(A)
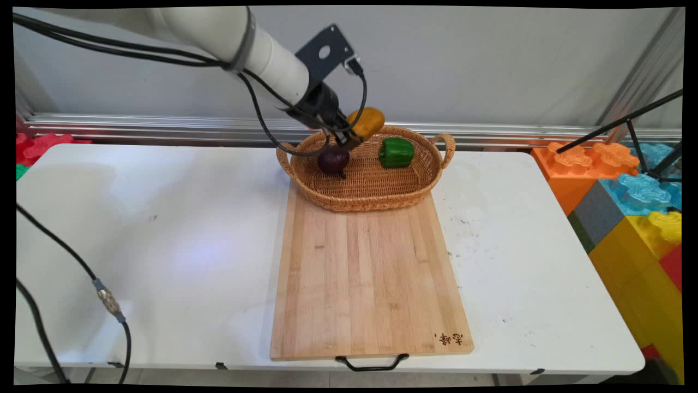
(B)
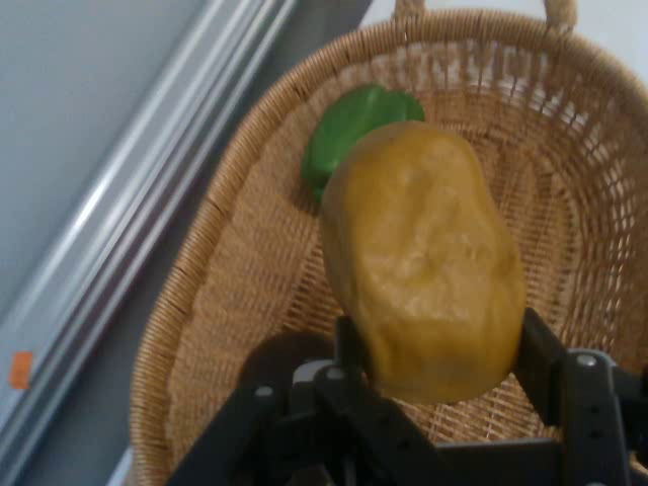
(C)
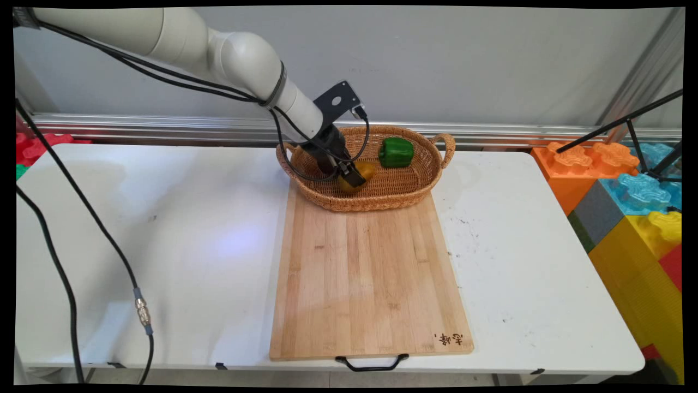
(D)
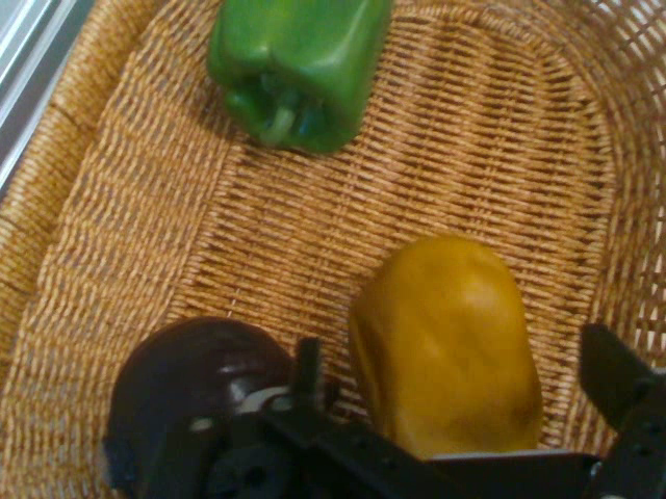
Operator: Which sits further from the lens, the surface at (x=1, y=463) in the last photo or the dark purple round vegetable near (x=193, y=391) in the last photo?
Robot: The surface at (x=1, y=463) in the last photo
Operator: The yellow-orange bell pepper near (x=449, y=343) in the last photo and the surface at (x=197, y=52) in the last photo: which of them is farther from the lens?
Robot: The surface at (x=197, y=52) in the last photo
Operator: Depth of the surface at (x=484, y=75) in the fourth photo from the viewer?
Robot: 11.4 inches
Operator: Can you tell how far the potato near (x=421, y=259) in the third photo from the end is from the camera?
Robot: 6.2 inches
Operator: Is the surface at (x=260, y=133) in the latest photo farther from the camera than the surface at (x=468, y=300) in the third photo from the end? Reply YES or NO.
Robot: YES
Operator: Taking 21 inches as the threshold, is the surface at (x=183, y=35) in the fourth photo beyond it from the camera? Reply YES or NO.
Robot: NO
